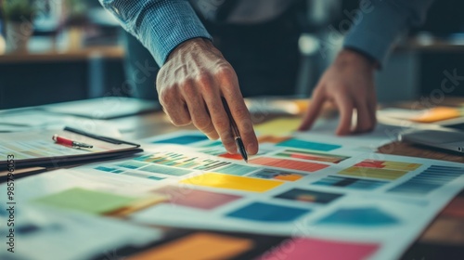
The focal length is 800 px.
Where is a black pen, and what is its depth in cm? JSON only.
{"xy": [235, 131], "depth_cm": 86.0}
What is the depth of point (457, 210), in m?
0.705
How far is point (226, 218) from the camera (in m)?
0.676
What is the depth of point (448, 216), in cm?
68.9
